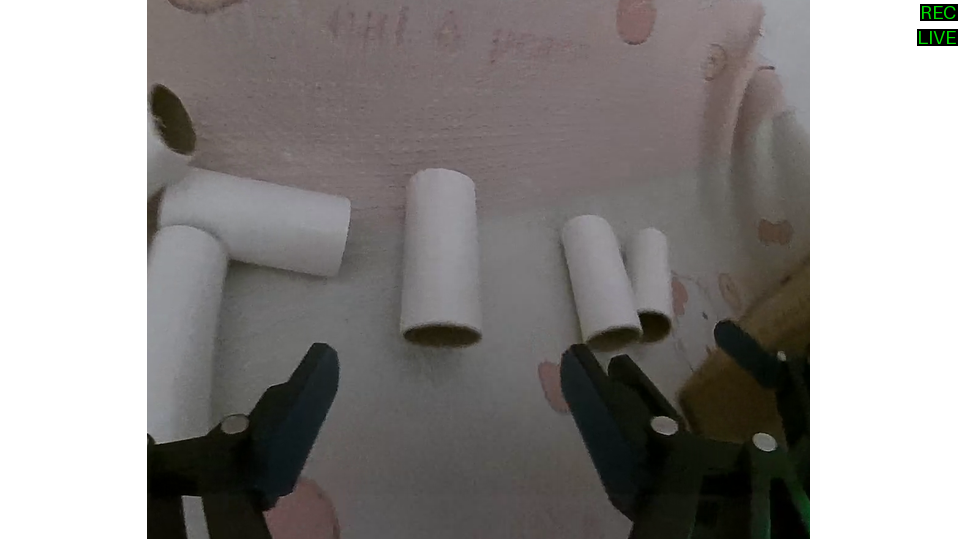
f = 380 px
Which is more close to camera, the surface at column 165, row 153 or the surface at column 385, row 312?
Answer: Out of the surface at column 165, row 153 and the surface at column 385, row 312, closest to the camera is the surface at column 165, row 153.
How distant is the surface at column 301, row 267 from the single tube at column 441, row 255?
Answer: The distance from the single tube at column 441, row 255 to the surface at column 301, row 267 is 0.081 meters.
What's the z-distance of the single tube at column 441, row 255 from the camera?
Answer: The z-distance from the camera to the single tube at column 441, row 255 is 0.217 meters.
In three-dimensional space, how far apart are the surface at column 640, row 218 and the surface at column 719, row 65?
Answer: Measured in 3D, the distance from the surface at column 640, row 218 to the surface at column 719, row 65 is 0.275 meters.
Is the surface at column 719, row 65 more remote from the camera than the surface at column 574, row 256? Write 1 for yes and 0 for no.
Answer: 1
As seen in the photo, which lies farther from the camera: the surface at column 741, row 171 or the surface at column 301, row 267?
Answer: Out of the surface at column 741, row 171 and the surface at column 301, row 267, the one further from the camera is the surface at column 741, row 171.
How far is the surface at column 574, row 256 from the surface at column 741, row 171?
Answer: The distance of the surface at column 574, row 256 from the surface at column 741, row 171 is about 0.331 meters.
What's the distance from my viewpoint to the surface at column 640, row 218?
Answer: In camera coordinates, the surface at column 640, row 218 has a depth of 0.401 meters.
